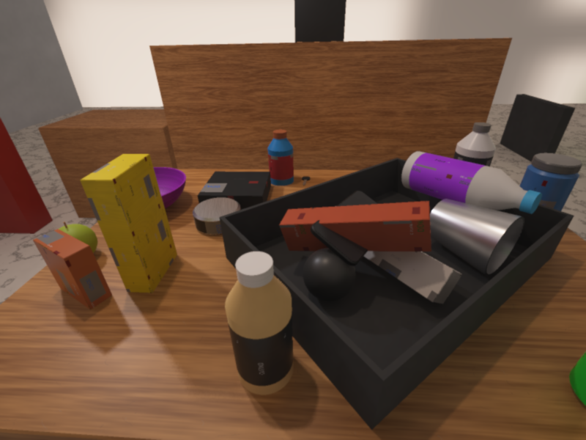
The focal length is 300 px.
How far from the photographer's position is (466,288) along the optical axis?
40.2 cm

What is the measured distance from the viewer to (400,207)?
0.356 m

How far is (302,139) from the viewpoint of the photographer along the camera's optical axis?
862 mm

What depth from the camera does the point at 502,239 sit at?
1.445ft

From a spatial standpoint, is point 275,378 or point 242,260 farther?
point 275,378

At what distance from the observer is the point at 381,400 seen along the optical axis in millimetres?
243

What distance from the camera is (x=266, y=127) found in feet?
2.794

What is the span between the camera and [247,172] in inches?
26.65

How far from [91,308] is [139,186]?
17.0 cm

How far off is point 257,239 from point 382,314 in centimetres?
22.2

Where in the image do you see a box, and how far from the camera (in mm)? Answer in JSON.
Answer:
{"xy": [362, 226], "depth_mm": 360}

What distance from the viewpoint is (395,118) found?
815 mm

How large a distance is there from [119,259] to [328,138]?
2.097 feet

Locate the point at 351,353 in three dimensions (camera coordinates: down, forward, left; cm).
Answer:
(11.1, 25.0, -4.9)

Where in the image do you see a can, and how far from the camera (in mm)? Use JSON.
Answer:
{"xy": [212, 213], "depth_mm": 523}

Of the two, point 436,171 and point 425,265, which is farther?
point 436,171

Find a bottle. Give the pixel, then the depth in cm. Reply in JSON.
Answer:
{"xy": [260, 325], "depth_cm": 24.0}

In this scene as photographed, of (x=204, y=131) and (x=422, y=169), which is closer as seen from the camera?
(x=422, y=169)

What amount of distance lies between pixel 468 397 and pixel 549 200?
0.384 meters

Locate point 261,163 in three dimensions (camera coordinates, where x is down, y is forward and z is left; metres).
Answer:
(-0.172, 0.908, 0.094)
